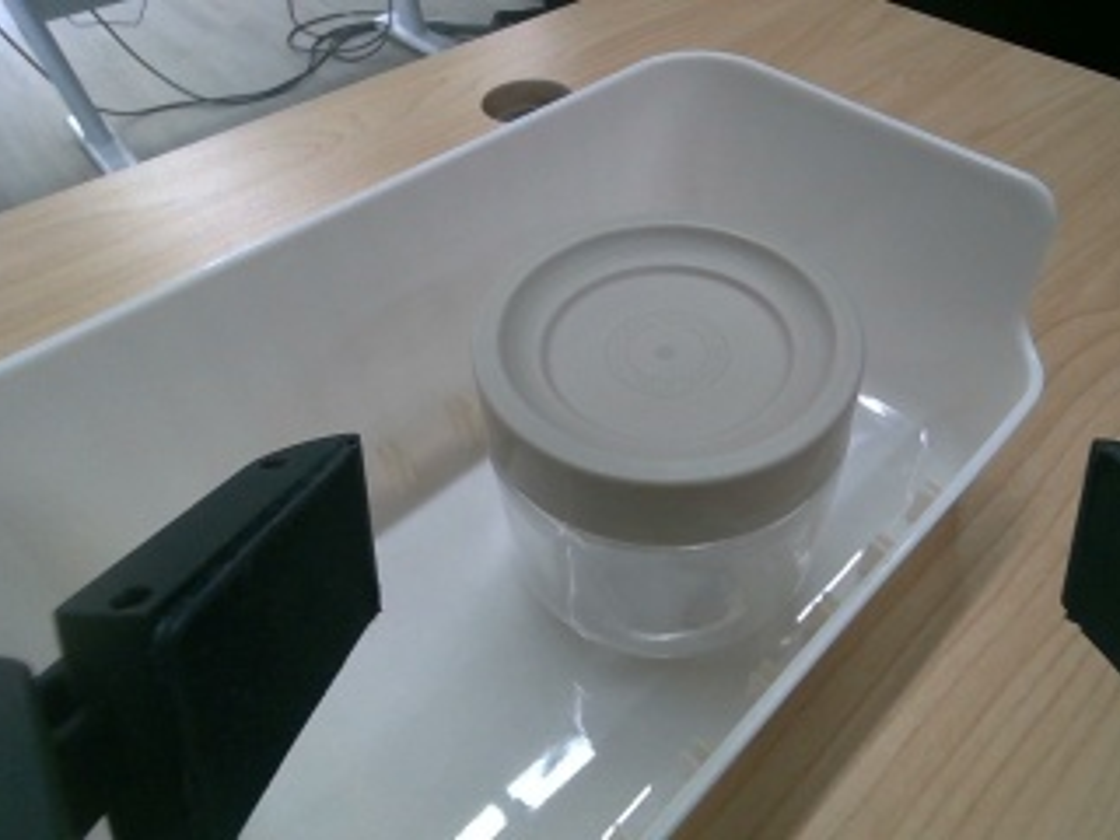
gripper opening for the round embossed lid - 7.2 cm
